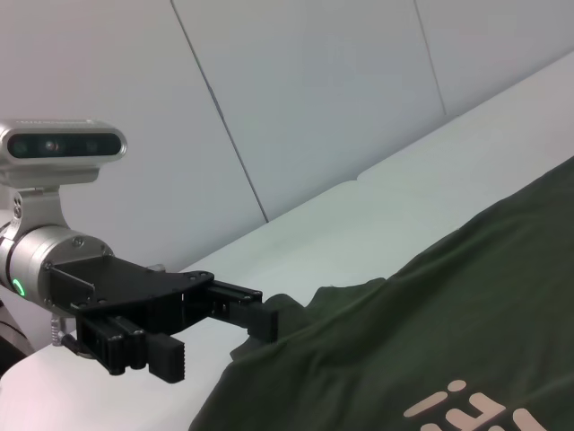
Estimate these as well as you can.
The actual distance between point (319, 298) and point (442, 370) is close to 19.1 centimeters.
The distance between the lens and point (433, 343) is 45.3 centimeters.
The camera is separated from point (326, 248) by 70.6 centimeters.
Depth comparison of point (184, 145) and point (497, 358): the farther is point (184, 145).
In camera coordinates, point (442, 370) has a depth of 42.4 centimeters.
